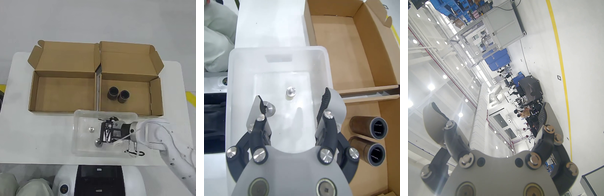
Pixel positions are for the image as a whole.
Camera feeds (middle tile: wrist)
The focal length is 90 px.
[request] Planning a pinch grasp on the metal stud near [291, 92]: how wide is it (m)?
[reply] 0.023 meters
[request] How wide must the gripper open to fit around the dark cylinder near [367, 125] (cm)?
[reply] 4.8 centimeters
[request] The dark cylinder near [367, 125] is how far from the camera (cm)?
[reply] 19.7 centimeters
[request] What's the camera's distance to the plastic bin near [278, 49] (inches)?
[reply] 7.2 inches
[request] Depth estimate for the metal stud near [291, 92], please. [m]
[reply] 0.212 meters
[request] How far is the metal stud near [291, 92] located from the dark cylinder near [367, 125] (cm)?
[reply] 19.2 centimeters
